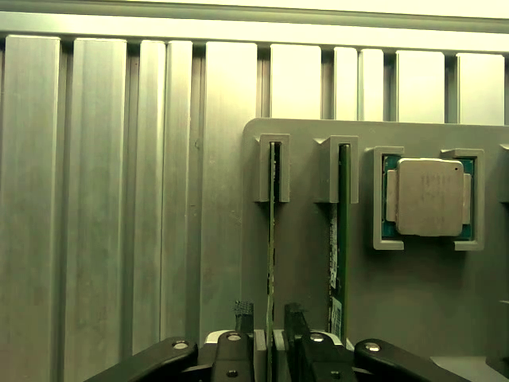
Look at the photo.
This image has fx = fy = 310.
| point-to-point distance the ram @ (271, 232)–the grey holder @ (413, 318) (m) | 0.105 |
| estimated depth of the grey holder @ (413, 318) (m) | 0.185 |
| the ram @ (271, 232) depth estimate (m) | 0.163 |
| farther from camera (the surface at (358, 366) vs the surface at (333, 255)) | surface at (333, 255) |
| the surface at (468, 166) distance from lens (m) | 0.178 |
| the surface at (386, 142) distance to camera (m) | 0.187 |
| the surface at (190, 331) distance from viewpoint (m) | 0.186 |
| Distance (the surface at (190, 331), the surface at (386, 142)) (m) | 0.163 |
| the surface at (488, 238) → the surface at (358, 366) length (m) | 0.143 |
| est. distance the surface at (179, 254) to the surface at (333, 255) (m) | 0.090 |
